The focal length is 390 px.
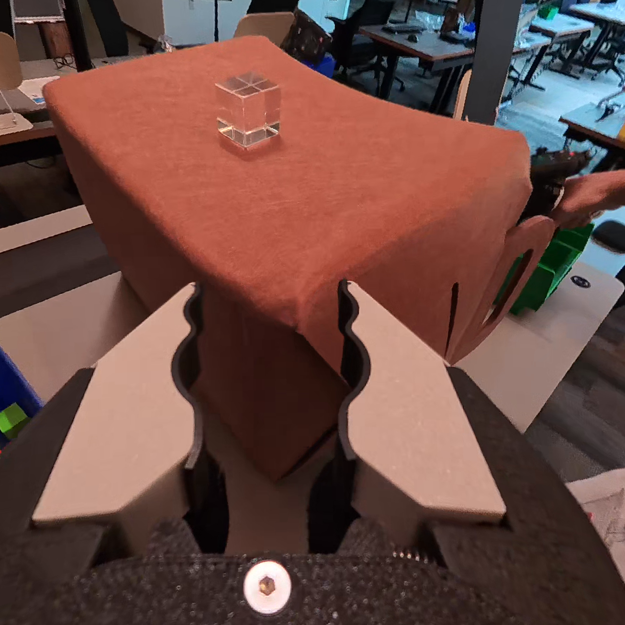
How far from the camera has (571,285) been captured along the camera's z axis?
75.7cm

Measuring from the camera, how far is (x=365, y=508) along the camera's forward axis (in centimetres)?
7.3

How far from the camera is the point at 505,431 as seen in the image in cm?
8.0

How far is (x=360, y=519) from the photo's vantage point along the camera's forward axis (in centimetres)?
6.3

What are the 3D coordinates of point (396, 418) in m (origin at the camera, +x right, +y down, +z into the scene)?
(0.017, 0.022, 0.081)

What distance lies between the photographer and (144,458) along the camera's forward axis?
0.220 feet

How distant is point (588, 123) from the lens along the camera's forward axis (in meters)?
2.64

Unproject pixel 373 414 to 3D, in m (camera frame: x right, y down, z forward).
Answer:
(0.012, 0.021, 0.081)

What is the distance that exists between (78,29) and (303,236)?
1435 millimetres

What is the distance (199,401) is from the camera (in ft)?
1.49

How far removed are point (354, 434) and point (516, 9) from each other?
173.7cm

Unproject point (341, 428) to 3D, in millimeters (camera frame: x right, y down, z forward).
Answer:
(5, 23, 77)

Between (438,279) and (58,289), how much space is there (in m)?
0.53

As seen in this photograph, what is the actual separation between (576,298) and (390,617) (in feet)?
2.70

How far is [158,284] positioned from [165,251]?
80 millimetres

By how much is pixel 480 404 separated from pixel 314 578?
5.3cm

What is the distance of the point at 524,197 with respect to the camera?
12.62 inches

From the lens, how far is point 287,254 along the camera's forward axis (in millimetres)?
219
